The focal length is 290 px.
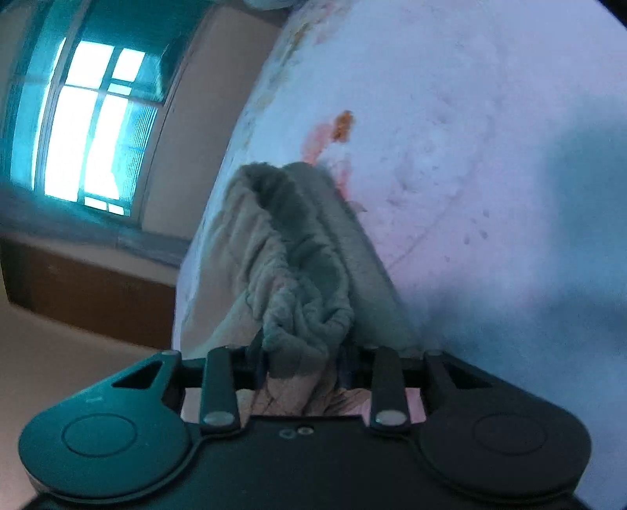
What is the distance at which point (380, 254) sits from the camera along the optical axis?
0.126 m

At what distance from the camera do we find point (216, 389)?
6.9 centimetres

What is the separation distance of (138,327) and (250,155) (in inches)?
91.09

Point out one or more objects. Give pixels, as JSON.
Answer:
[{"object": "pants", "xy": [290, 267]}, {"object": "bright window", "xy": [90, 130]}]

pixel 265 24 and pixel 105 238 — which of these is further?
pixel 105 238

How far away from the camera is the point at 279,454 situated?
1.96 inches

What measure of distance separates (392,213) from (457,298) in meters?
0.057

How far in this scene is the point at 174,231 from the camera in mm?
1859

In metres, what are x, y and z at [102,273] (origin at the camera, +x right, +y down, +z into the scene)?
(-1.611, 0.033, 1.844)

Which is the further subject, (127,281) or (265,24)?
(127,281)

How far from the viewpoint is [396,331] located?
10.7cm

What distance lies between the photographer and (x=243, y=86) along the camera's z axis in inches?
56.57

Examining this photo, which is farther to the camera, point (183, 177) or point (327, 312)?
point (183, 177)

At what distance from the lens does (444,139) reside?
11.1 centimetres

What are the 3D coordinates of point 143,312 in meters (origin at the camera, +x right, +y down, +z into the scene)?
(-1.396, 0.362, 2.140)

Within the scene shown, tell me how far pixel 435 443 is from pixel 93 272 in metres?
2.459

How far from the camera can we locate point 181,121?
4.819 feet

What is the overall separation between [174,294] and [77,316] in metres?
1.055
